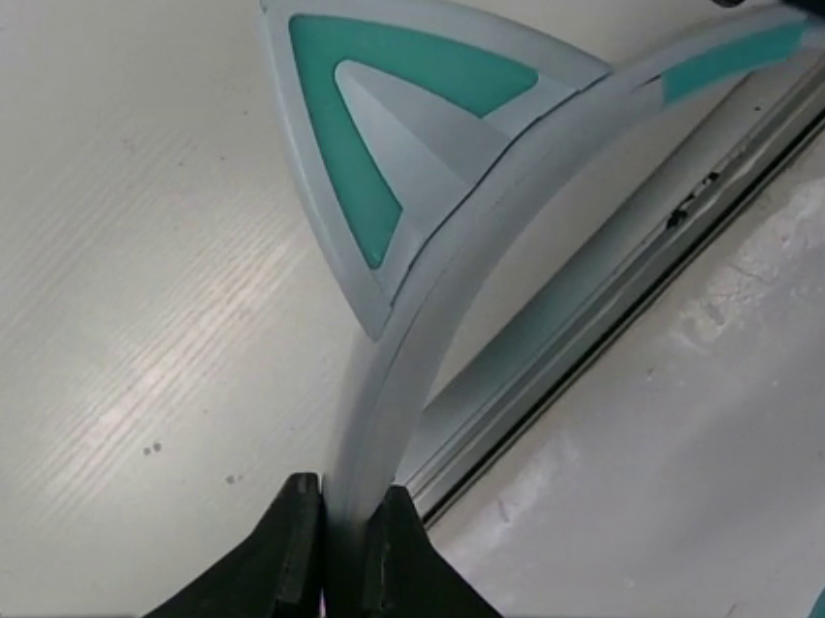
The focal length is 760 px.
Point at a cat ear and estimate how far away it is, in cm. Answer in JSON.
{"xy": [407, 92], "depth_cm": 10.7}
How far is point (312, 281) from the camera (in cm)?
36.0
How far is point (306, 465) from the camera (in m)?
0.38
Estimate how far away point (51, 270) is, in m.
0.35
